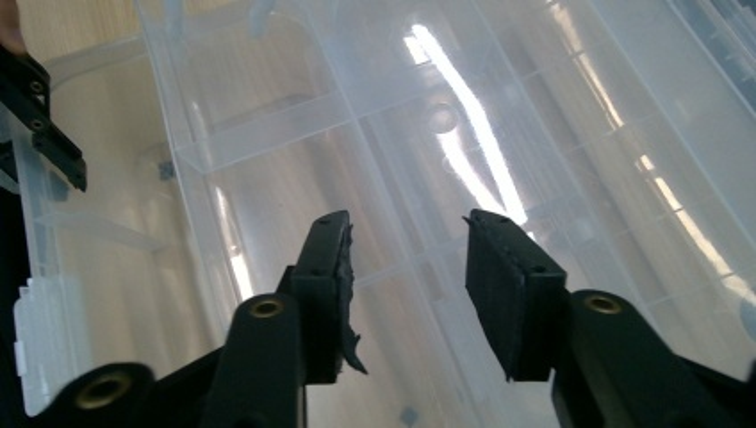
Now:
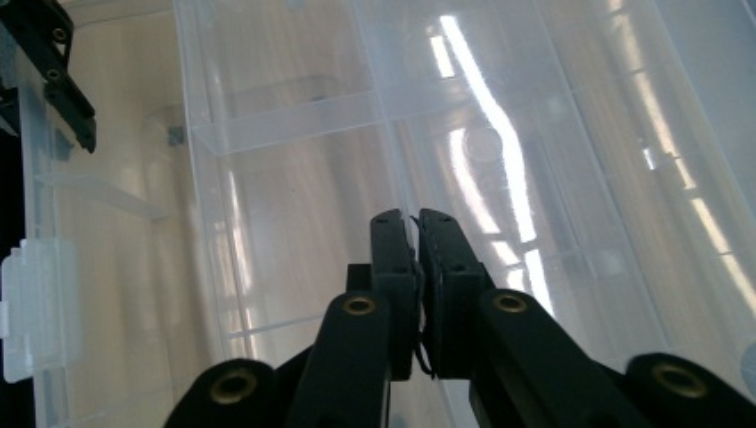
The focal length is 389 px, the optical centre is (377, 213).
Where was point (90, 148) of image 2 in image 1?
[82, 187]
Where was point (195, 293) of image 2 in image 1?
[199, 314]
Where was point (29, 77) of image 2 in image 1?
[20, 131]
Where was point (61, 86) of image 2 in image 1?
[47, 134]
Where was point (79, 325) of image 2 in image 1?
[90, 352]
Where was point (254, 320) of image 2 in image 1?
hidden
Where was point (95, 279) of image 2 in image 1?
[103, 313]
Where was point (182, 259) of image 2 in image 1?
[183, 283]
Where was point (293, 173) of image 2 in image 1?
[278, 189]
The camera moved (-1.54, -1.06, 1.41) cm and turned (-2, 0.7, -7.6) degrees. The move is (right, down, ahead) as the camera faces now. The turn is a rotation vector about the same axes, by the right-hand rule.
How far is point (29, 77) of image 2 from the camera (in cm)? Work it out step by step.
Same point in image 1: (20, 131)
Lens distortion: small
Corrected for the turn = (20, 131) rotated by (2, -0.7, 7.6) degrees = (23, 68)
Disparity in y = 68 - 77 = -9 px, too small to triangulate
Estimated depth ≈ 20.9 cm
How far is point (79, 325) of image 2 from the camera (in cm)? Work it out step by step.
Same point in image 1: (90, 352)
Lens distortion: small
Corrected for the turn = (90, 352) rotated by (2, -0.7, 7.6) degrees = (71, 299)
Disparity in y = 299 - 325 = -26 px
Pixels from centre = 299 - 213 = 86 px
Depth = (focal length · move down - pixels from centre · move ahead) / disparity = (389 · (-1.06) - 86 · 1.41) / (-26) = (-412.34 - 121.26) / (-26) = -533.6 / (-26) = 20.5 cm
